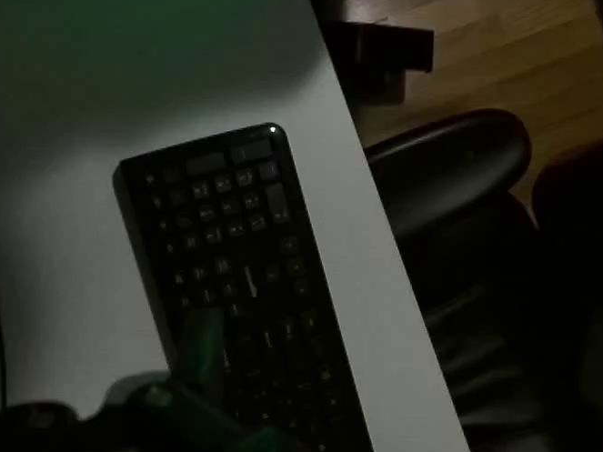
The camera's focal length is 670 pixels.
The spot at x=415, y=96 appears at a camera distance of 1.39 meters.
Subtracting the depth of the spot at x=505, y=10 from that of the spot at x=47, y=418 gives -1.30 meters.
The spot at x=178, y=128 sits 0.56 meters from the camera.
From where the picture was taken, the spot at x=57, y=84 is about 0.54 meters away.
